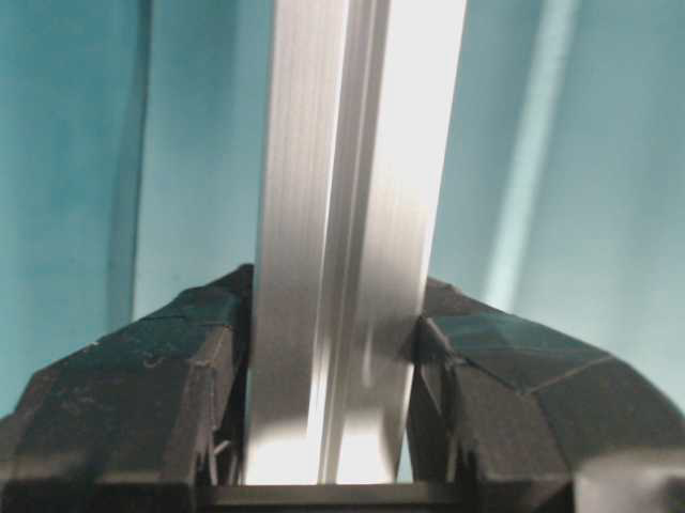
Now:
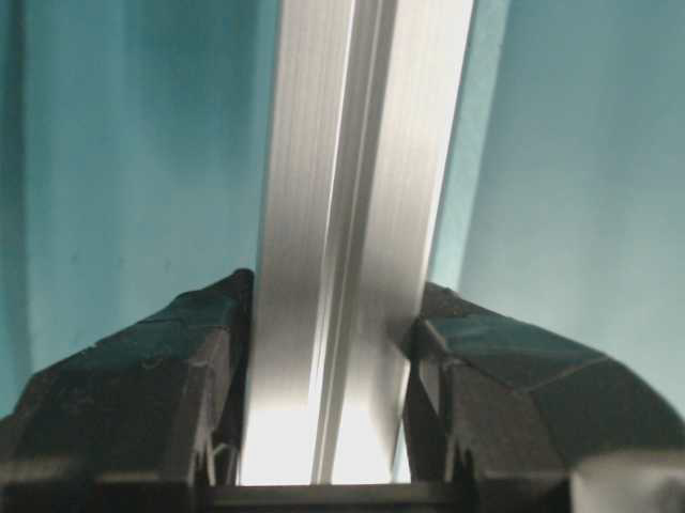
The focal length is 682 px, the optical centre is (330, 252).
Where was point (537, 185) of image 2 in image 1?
[587, 198]
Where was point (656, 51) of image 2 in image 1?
out of view
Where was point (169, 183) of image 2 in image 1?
hidden
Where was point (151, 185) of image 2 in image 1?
hidden
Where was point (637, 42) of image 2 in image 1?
[673, 82]
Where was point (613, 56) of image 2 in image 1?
[653, 93]
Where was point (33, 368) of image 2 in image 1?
hidden
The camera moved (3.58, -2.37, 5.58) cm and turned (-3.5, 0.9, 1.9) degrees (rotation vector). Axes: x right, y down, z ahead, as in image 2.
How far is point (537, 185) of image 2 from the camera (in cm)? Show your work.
Same point in image 1: (587, 198)
Lens distortion: small
With the camera's turn undone = (587, 198) rotated by (3.5, -0.9, -1.9) degrees = (574, 148)
Parallax in x = 574 − 537 = 37 px
Pixels from centre = 574 − 330 = 244 px
Depth = (focal length × move right − pixels from centre × move ahead) ÷ parallax = (682 × 3.58 − 244 × 5.58) ÷ 37 = (2441.56 − 1361.52) ÷ 37 = 1080.04 ÷ 37 = 29.2 cm
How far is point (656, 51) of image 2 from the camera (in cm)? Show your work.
Same point in image 1: out of view, so can't triangulate
Depth by eye ≈ 26.3 cm
